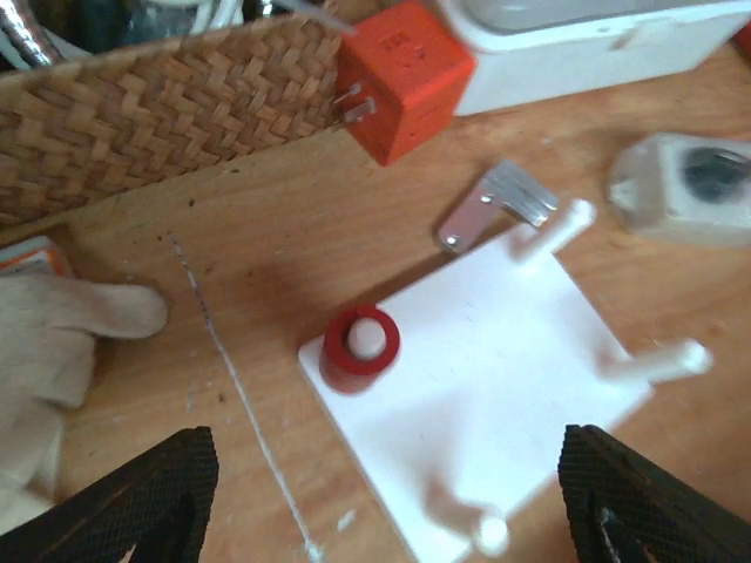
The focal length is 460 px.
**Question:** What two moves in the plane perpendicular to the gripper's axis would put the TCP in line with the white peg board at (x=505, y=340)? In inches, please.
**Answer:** right 2.5 and down 2.4

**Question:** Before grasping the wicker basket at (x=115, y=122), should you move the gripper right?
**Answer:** No

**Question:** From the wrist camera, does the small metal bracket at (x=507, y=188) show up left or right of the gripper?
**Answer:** right

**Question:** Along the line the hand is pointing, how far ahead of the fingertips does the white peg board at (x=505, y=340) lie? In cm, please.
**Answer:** 13.9

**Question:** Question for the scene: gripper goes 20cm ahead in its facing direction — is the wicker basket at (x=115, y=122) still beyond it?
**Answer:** No

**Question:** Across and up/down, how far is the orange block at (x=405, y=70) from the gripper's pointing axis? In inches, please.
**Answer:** right 0.3 and up 2.8

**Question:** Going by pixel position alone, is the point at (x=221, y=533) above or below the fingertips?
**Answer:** Below

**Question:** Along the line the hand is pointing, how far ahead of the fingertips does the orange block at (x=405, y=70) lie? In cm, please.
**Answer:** 19.7

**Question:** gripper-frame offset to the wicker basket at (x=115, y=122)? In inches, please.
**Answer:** left 4.7, up 2.0 and forward 5.4

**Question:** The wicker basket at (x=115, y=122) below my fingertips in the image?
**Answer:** No

